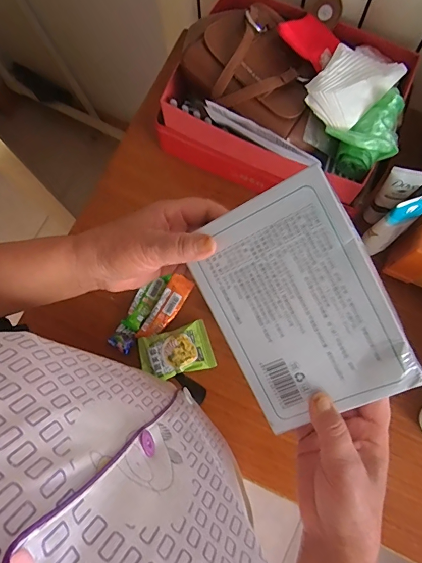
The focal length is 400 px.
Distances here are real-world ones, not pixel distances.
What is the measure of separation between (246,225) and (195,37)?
302 mm

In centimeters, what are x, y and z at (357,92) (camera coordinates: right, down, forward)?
(16.7, -21.6, 45.6)

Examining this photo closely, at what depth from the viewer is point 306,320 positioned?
30.8 cm

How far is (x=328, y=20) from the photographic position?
0.532 meters

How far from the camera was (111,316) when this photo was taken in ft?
1.843

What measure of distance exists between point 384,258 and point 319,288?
0.298 metres

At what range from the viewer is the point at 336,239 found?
29.1 cm

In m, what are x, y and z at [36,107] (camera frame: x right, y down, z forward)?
(-0.658, -0.652, 1.502)

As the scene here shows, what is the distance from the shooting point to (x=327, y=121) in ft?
1.485

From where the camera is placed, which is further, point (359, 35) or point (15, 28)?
point (15, 28)

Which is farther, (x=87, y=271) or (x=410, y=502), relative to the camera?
(x=410, y=502)

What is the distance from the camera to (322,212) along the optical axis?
0.953 feet

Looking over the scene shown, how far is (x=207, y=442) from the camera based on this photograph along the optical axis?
316 mm

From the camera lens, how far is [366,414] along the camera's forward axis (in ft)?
1.108

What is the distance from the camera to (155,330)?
536mm

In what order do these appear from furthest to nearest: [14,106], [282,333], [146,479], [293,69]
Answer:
[14,106] → [293,69] → [282,333] → [146,479]

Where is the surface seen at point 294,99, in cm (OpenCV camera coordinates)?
(10.0, -21.7, 47.6)

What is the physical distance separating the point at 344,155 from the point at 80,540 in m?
0.458

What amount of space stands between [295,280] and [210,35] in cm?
34.4

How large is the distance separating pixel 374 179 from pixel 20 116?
1480 mm

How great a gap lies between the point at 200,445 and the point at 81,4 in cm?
144.3

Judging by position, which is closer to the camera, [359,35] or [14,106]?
[359,35]

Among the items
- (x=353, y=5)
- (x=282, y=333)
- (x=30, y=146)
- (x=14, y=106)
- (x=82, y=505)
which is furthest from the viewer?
(x=30, y=146)
